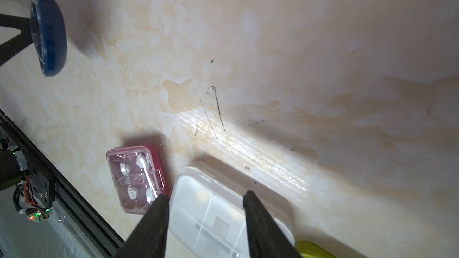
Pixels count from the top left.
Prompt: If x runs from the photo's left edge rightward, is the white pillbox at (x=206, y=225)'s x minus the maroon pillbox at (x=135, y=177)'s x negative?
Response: no

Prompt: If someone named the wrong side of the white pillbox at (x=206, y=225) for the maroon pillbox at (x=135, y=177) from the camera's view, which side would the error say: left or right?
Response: right

